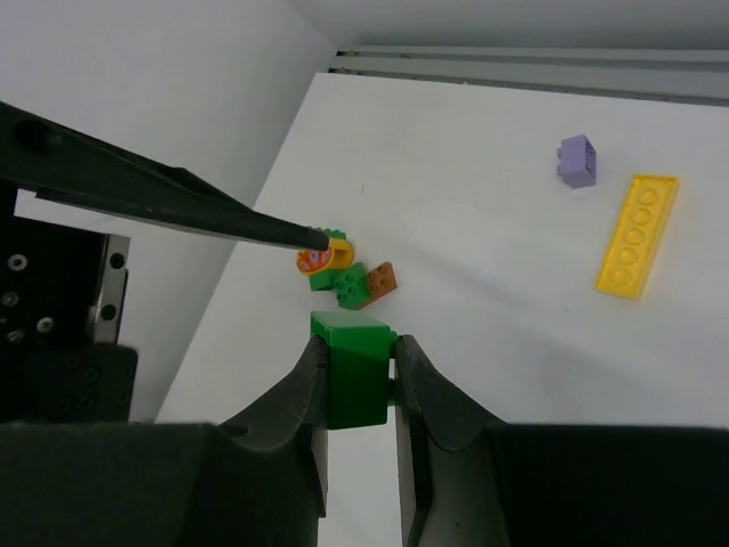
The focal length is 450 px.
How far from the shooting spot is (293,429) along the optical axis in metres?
0.075

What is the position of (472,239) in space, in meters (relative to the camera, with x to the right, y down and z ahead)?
(0.100, -0.036, 0.438)

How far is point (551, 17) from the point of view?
43.5 centimetres

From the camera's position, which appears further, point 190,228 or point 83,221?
point 83,221

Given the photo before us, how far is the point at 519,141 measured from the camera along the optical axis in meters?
0.432

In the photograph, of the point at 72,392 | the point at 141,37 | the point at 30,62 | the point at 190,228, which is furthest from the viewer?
the point at 141,37

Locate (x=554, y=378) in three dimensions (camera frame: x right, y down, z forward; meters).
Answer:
(0.145, 0.081, 0.352)

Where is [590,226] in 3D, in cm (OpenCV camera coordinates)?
(18.1, -4.1, 36.5)

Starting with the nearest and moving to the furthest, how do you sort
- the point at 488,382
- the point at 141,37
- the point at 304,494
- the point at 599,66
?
the point at 304,494, the point at 488,382, the point at 599,66, the point at 141,37

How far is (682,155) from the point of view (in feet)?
1.098

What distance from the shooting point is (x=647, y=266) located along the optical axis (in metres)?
0.323

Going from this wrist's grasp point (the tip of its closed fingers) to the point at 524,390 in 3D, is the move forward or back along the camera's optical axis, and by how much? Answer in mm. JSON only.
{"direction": "forward", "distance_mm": 216}

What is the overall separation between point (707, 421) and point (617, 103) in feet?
0.847

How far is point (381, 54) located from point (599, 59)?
33.7cm

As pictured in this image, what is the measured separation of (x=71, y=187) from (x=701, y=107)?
16.06 inches

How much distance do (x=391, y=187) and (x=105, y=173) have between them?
428 millimetres

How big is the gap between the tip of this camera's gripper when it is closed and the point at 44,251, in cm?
11.4

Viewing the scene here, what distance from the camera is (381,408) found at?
13.0 cm

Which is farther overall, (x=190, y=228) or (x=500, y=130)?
(x=500, y=130)

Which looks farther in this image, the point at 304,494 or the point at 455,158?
the point at 455,158

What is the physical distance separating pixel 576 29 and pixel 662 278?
26.6 centimetres

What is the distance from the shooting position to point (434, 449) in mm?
65

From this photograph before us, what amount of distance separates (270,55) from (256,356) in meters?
0.489

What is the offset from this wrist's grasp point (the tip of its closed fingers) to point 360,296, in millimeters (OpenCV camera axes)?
(-8, -1, 339)

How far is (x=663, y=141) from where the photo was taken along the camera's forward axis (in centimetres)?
34.6

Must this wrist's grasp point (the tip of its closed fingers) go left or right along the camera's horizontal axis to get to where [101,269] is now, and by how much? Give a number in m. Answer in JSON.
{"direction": "left", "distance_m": 0.101}

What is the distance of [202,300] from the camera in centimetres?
81.9
